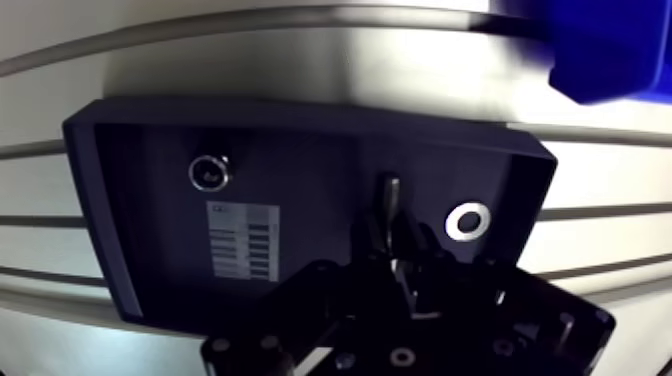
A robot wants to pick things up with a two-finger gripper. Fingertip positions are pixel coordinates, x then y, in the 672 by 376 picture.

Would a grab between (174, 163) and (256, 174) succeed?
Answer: Yes

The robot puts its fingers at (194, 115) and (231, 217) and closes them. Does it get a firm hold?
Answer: No

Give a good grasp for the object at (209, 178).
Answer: [[180, 174], [252, 155]]

